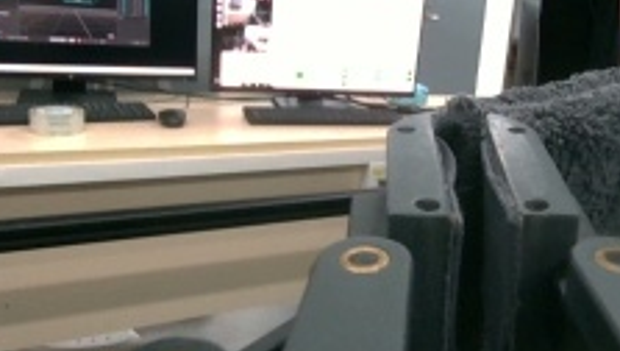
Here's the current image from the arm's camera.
Q: In the actual world, the point at (223, 176) is how far from the point at (87, 48)?
a: 0.5m
b: 1.1m
c: 0.3m
d: 0.1m
A: a
Q: distance the point at (9, 73) and the point at (335, 51)
a: 0.8m
b: 1.6m
A: a
Q: Depth reading at the point at (223, 176)?
a: 0.6m
b: 0.9m
c: 1.3m
A: c
Q: How far back from the lens is the point at (9, 73)?
a: 2.9m
b: 11.0m
c: 5.7m
d: 1.5m
A: d
Q: Say which is nearer to the lens: the point at (43, 73) or the point at (12, 288).
a: the point at (12, 288)
b: the point at (43, 73)
A: a
Q: Tell me the distance from the viewpoint to the point at (87, 48).
a: 5.4m
b: 1.6m
c: 10.2m
d: 2.9m
A: b
